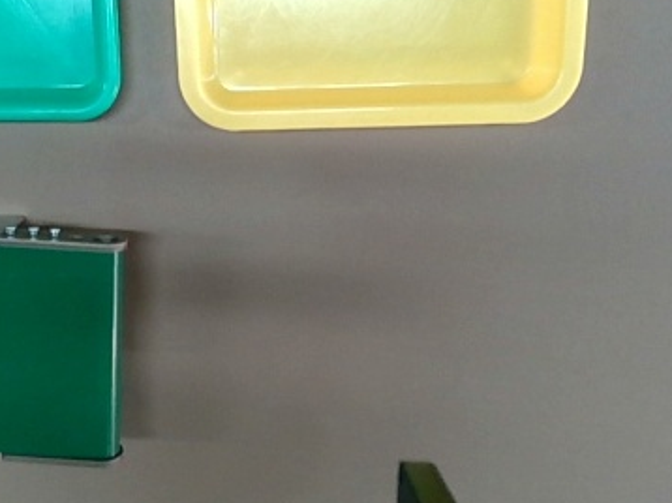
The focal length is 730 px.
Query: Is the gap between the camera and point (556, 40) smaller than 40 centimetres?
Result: no
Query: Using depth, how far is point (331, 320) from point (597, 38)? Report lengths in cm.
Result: 27.1
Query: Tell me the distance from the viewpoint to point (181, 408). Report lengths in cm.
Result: 56.1
